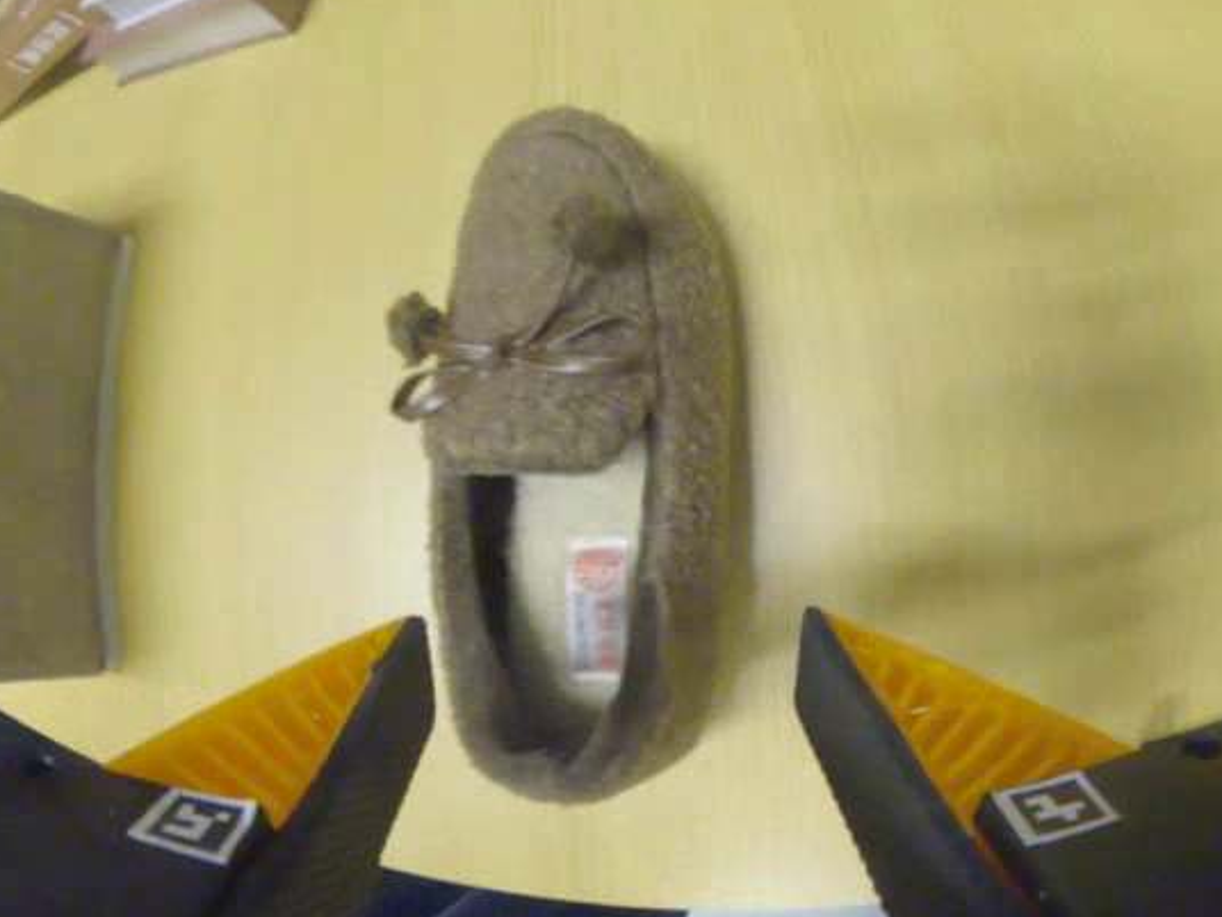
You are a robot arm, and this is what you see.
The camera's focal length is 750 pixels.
I'm wondering whether the shoe is less wide than 50 millimeters.
No.
At what distance from the camera does the shoe appear? (Unit: mm) A rough figure will do. Tell me briefly.
The camera is 186 millimeters from the shoe.
